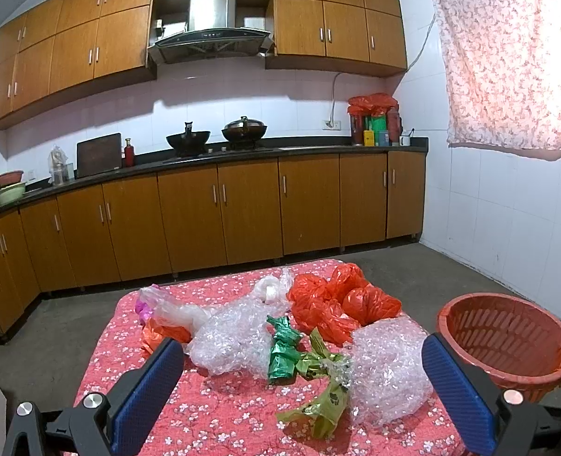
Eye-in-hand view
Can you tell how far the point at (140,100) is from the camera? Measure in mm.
1925
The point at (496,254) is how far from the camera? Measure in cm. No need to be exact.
139
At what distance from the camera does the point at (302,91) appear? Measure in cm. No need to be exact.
221
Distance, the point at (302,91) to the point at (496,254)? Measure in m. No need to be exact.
1.90
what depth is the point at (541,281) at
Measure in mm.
1057
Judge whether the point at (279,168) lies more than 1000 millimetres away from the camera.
yes
